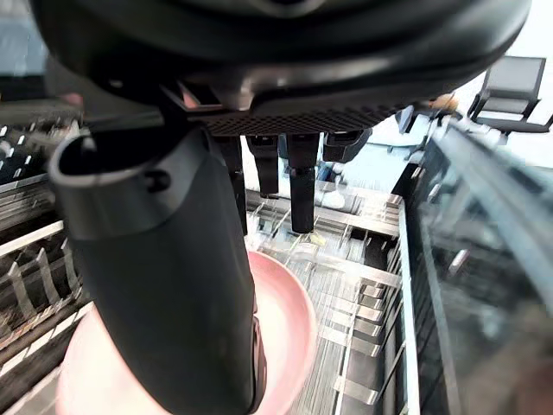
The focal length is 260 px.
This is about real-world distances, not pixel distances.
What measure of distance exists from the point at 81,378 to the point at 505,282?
314 millimetres

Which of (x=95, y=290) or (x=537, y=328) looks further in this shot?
(x=537, y=328)

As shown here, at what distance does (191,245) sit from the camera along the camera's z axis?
0.173 feet

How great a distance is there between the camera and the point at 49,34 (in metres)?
0.04

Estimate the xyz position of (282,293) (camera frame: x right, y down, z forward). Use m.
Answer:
(-0.001, 0.088, 0.273)

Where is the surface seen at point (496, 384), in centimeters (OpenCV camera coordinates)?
(10.7, 8.7, 12.8)

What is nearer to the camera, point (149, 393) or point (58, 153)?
point (58, 153)

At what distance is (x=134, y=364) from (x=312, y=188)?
0.377 feet

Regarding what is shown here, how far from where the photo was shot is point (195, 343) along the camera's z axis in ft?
0.20

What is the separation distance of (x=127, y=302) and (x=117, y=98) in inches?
1.57

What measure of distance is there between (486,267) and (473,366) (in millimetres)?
59

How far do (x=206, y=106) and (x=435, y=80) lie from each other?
1.90 inches

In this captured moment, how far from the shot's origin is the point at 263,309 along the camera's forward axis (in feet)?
0.91

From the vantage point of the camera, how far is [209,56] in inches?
1.81

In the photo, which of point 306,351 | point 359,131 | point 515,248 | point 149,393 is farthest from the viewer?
point 306,351

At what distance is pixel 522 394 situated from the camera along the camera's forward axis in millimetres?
112

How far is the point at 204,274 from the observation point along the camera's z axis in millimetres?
57

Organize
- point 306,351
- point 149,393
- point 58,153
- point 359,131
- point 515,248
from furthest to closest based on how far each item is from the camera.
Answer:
point 306,351 > point 515,248 > point 359,131 > point 149,393 > point 58,153

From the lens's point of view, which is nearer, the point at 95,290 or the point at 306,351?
the point at 95,290

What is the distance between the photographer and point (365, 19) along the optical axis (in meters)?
0.04

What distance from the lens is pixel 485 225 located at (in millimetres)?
178

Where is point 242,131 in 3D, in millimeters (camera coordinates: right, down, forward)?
(-13, -25, 83)

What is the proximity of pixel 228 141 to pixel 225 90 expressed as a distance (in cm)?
5.6
